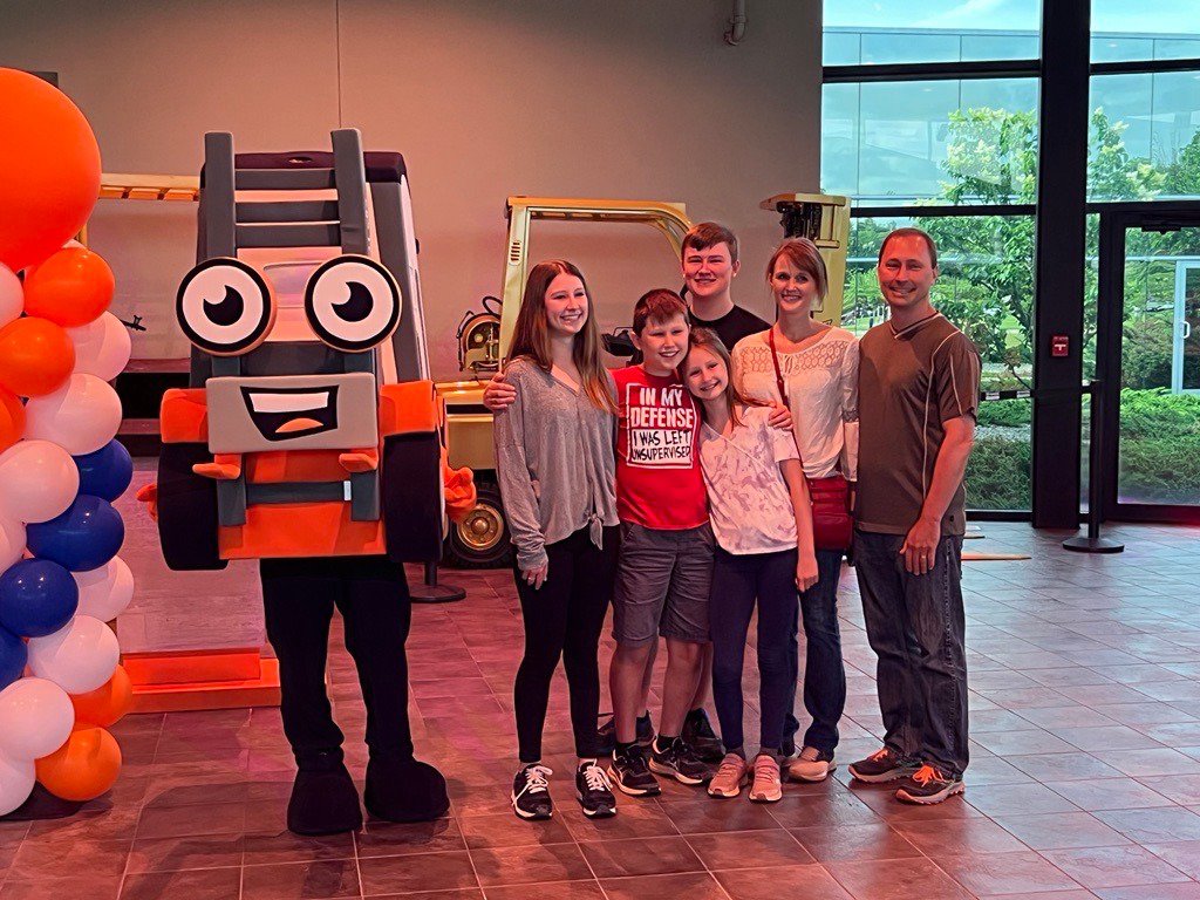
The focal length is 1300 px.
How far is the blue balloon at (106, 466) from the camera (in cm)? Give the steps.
Edge pixels: (114, 438), (113, 501)
True span ≈ 16.1 cm
Span in pixels = sqrt((114 - 113)^2 + (501 - 438)^2) = 63 px
Depth = focal length * true span / span in pixels = 1300 * 16.1 / 63 = 332.2 cm
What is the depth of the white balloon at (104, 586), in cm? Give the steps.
Edge pixels: (114, 556), (114, 619)
True span ≈ 16.2 cm
Span in pixels = 619 - 556 = 63 px
Depth = focal length * true span / span in pixels = 1300 * 16.2 / 63 = 334.3 cm
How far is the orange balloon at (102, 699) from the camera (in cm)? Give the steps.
Edge pixels: (74, 723), (131, 683)
True span ≈ 17.8 cm
Span in pixels = sqrt((131 - 74)^2 + (723 - 683)^2) = 70 px
Depth = focal length * true span / span in pixels = 1300 * 17.8 / 70 = 330.6 cm
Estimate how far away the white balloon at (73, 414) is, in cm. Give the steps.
Edge pixels: (25, 413), (122, 413)
True span ≈ 23.4 cm
Span in pixels = 122 - 25 = 97 px
Depth = focal length * true span / span in pixels = 1300 * 23.4 / 97 = 313.6 cm
